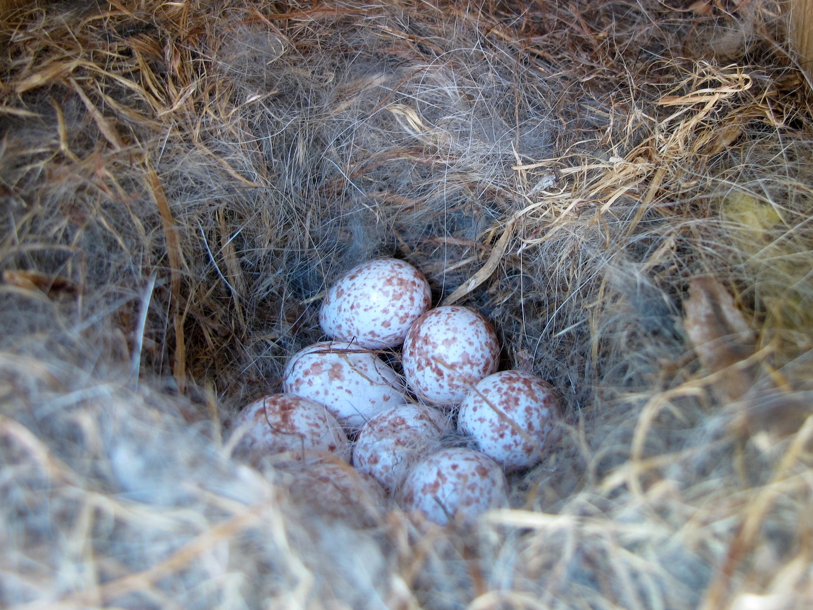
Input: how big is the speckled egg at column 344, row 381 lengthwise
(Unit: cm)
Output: 1.8 centimeters.
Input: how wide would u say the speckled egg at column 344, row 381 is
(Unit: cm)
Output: 1.1 centimeters.
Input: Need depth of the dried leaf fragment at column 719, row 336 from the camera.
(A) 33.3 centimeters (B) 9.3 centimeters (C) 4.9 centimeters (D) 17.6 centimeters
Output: (B)
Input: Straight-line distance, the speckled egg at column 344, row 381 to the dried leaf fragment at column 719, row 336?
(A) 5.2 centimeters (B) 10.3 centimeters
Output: (A)
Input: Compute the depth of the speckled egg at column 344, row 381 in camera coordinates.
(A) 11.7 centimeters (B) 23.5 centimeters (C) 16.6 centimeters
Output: (A)
